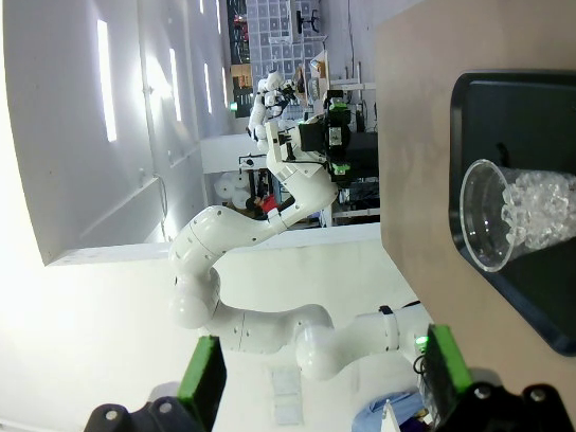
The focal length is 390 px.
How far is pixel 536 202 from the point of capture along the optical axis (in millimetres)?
270

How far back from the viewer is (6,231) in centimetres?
132.6

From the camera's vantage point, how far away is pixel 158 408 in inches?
3.82

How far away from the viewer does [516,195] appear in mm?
281

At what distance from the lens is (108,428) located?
0.086m

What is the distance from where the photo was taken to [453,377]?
104mm

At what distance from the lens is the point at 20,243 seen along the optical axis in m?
1.337
